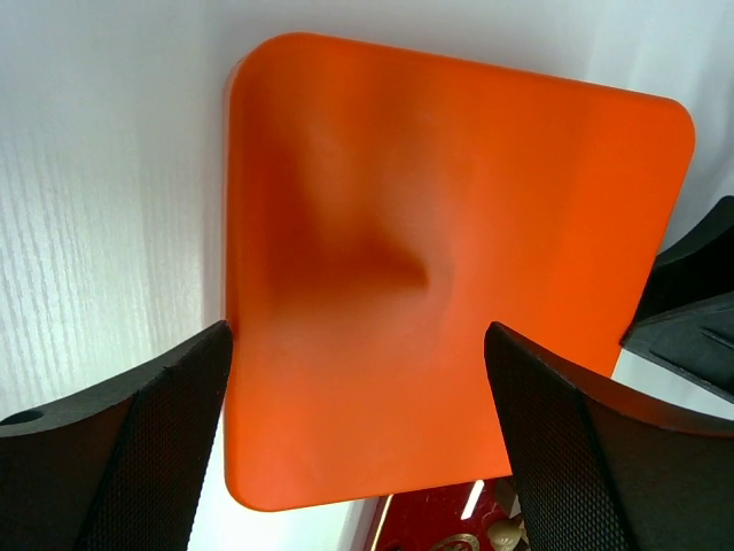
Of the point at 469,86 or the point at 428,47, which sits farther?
the point at 428,47

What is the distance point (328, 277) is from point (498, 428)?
111 mm

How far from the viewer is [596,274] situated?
0.627ft

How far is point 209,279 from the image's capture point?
0.208 m

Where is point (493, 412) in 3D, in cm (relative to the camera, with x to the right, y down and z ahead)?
(5.6, 6.0, 19.9)

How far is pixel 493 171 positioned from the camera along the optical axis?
15.8 centimetres

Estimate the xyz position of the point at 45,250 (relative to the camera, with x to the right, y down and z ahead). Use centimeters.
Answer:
(-13.1, -1.1, 18.1)

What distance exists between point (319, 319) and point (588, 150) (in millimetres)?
118

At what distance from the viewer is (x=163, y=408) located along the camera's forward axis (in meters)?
0.095

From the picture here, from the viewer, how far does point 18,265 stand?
180mm

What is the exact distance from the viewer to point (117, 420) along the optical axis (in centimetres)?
7.8

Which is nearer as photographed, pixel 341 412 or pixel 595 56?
pixel 341 412

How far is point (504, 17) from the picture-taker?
20.7 cm

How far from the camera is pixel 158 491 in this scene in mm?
93

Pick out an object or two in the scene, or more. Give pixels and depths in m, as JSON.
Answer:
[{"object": "orange box", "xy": [436, 230], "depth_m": 0.159}, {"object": "red tray", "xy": [442, 522], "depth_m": 0.330}]

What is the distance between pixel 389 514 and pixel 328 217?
0.244 meters

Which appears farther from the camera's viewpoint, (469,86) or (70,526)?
(469,86)
